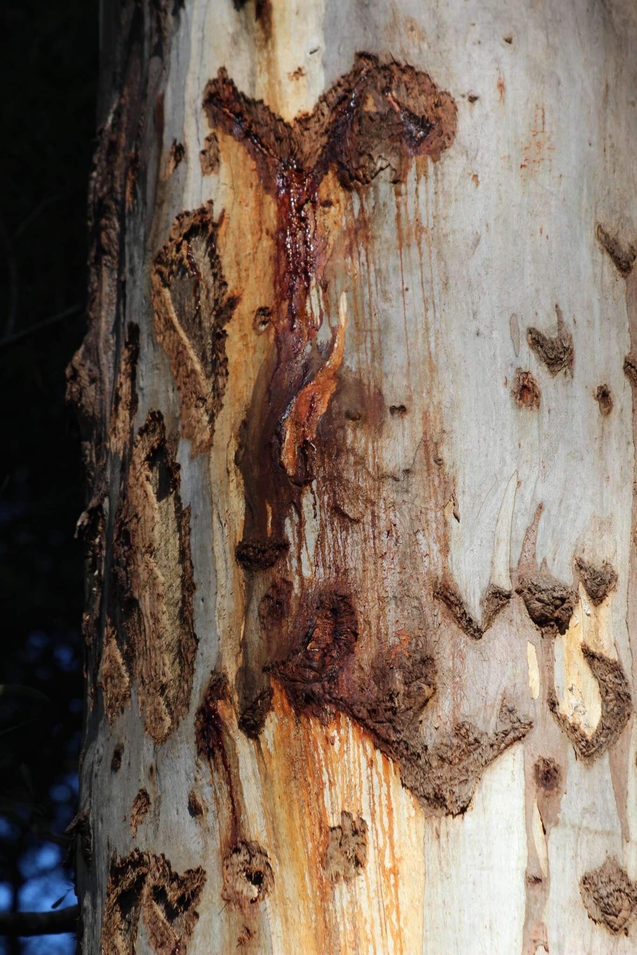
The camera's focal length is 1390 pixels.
Do you know how wide the bark lesion at pixel (145, 589) is (millimetres)?
=> About 59 millimetres
Whats the length of the bark lesion at pixel (145, 589)
(in millimetres)
=> About 240 millimetres
